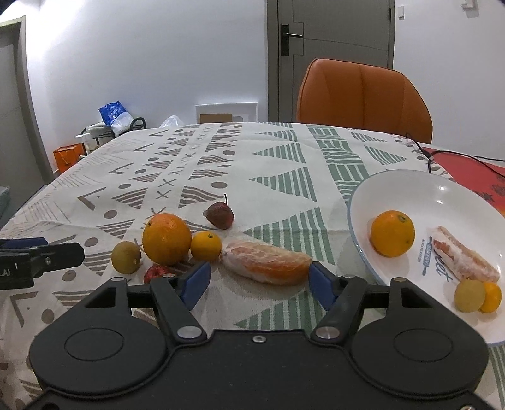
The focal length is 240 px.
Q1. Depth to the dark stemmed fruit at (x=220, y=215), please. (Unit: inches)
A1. The dark stemmed fruit at (x=220, y=215) sits about 8.1 inches away.

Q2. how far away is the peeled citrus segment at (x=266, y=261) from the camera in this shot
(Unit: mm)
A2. That's 160 millimetres.

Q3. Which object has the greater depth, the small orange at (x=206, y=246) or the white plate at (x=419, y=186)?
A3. The white plate is more distant.

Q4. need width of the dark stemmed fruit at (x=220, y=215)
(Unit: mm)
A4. Something like 25 millimetres.

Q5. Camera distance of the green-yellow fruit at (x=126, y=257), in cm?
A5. Estimated at 16.1 centimetres.

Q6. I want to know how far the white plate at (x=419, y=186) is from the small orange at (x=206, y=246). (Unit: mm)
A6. Looks like 225 millimetres.

